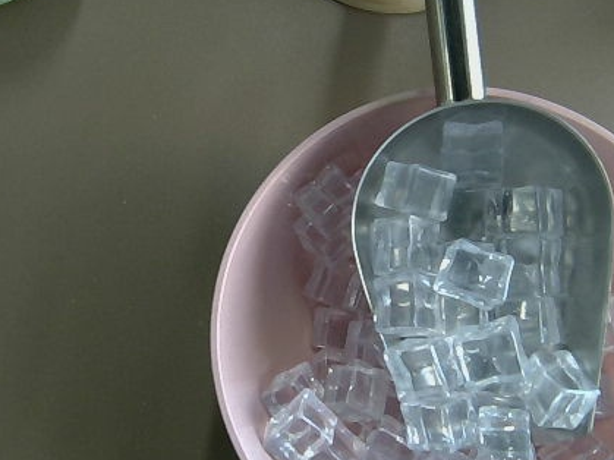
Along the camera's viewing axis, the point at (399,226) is 0.279 metres out.
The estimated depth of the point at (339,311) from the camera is 0.334 metres.
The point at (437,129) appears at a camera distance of 0.274 metres.
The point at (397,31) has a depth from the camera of 0.391 metres.
